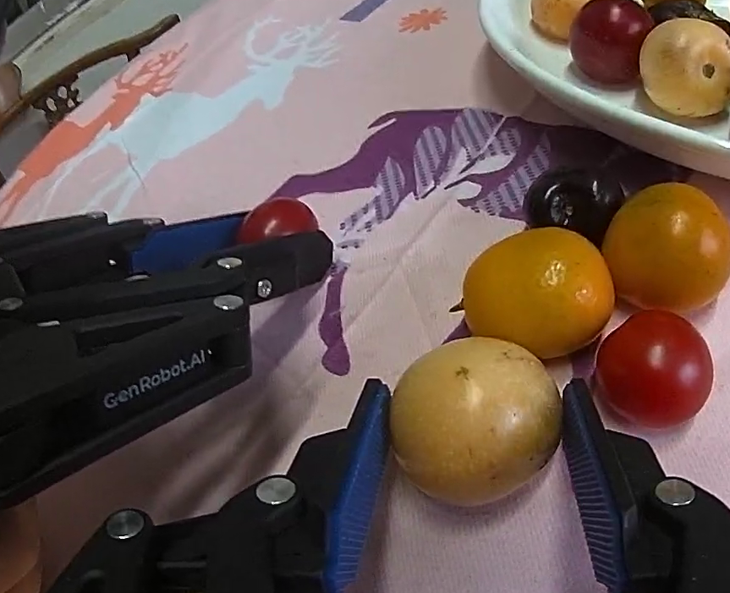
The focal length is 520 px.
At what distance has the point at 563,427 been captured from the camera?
0.356 feet

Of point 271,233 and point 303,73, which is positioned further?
point 303,73

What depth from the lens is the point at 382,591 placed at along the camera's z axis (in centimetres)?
11.7

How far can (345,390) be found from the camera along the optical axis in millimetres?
158

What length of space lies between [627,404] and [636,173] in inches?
3.91

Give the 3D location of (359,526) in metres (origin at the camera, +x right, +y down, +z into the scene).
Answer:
(-0.003, 0.040, 0.086)

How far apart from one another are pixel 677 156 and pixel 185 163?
9.27 inches

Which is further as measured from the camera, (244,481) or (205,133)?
(205,133)

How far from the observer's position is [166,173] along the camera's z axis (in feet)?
0.872

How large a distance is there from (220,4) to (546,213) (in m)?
0.402

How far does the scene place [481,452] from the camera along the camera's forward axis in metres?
0.099

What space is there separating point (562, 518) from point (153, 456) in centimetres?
13.1

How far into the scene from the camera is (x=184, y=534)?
7.8cm

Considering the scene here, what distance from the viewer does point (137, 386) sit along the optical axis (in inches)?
3.70

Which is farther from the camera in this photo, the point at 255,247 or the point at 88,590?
the point at 255,247

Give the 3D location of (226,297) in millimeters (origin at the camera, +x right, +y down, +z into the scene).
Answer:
(-32, 0, 119)

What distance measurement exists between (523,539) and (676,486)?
0.055m

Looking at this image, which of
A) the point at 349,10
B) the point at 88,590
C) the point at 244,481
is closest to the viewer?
the point at 88,590

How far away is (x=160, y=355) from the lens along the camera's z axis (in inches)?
3.81

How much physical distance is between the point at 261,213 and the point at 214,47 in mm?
242

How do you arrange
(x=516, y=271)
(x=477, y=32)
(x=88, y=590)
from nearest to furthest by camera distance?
(x=88, y=590) → (x=516, y=271) → (x=477, y=32)

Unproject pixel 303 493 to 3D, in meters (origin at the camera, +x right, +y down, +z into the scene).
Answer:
(-0.011, 0.032, 0.082)

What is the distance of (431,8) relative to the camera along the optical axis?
300 millimetres
